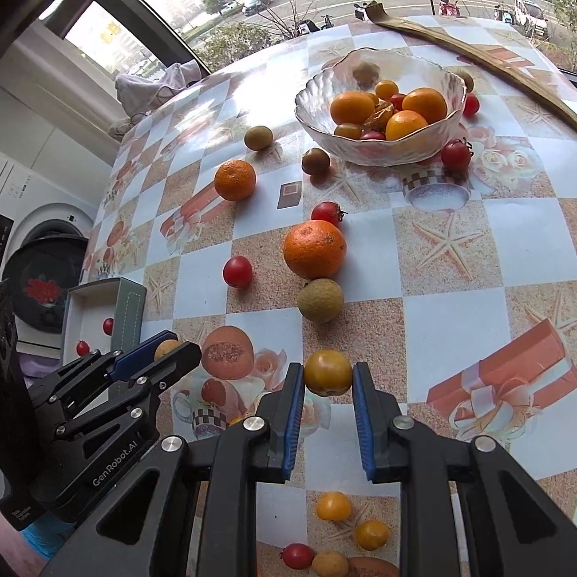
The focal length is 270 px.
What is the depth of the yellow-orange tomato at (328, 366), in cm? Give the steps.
True size ≈ 2.1 cm
Edge pixels: (328, 349), (328, 397)
Size in the image = 397 − 349 = 48 px
Depth = focal length × true size ÷ size in the image = 270 × 2.1 ÷ 48 = 11.8 cm
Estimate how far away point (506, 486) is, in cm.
4.7
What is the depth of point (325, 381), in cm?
11.0
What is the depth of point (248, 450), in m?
0.065
